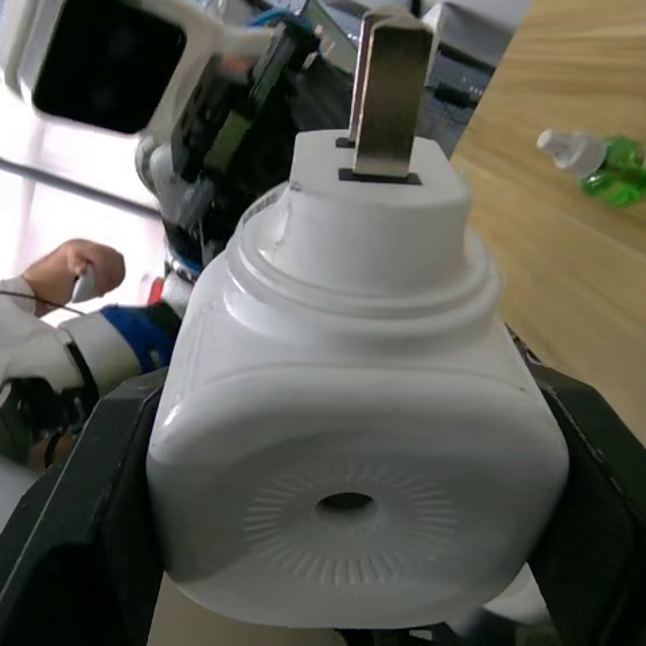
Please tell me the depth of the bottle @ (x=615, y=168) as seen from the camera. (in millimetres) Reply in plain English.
The bottle @ (x=615, y=168) sits 355 mm from the camera.
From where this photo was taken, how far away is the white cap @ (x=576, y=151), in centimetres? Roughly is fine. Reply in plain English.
The distance between the lens and the white cap @ (x=576, y=151) is 35 cm.
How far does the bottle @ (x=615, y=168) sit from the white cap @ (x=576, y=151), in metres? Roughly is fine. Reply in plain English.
The Euclidean distance from the white cap @ (x=576, y=151) to the bottle @ (x=615, y=168) measures 0.03 m.
